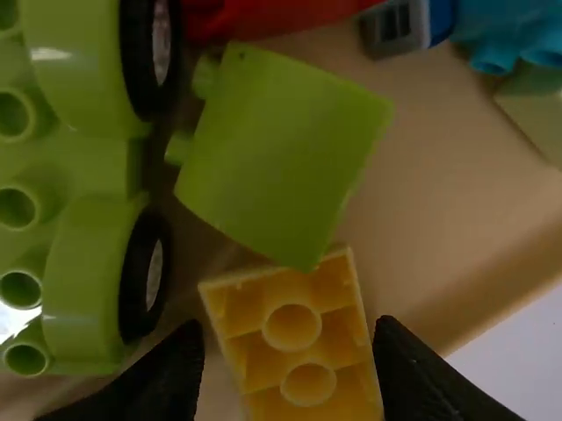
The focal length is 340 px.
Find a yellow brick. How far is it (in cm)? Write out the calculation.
Pixel: (292, 326)
Edge pixels: (229, 363), (367, 331)
Size in pixels = sqrt((367 - 229)^2 + (363 - 331)^2) = 142 px
Physical size ≈ 3.3 cm
Depth = focal length * physical size / size in pixels = 340 * 3.3 / 142 = 7.9 cm
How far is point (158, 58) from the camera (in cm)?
6.3
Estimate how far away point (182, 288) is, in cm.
9.4
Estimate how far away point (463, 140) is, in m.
0.089
